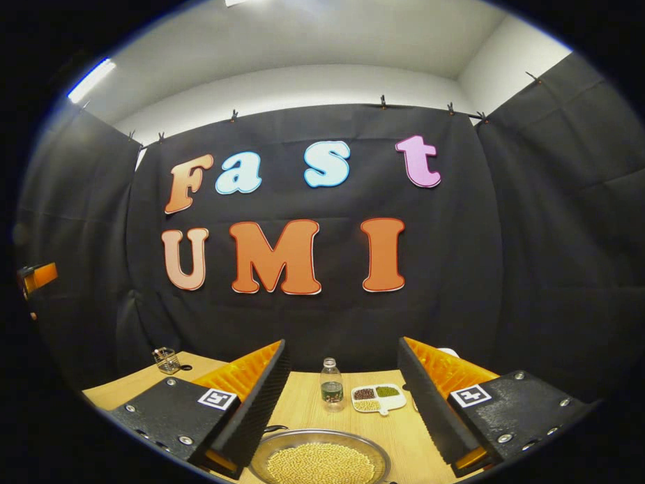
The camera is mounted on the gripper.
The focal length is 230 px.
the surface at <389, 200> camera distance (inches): 32.5
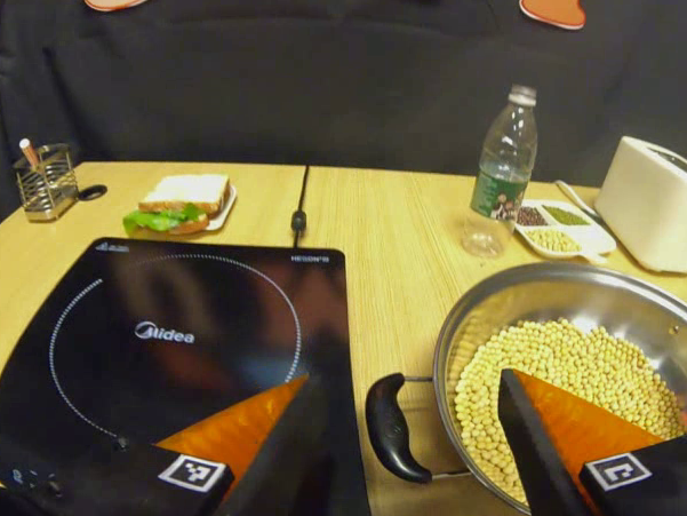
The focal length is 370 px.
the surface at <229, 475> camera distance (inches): 3.1
